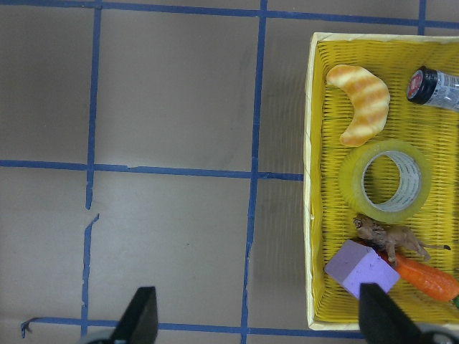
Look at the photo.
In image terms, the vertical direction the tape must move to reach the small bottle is up.
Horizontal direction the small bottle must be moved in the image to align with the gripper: left.
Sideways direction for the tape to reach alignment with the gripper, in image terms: left.
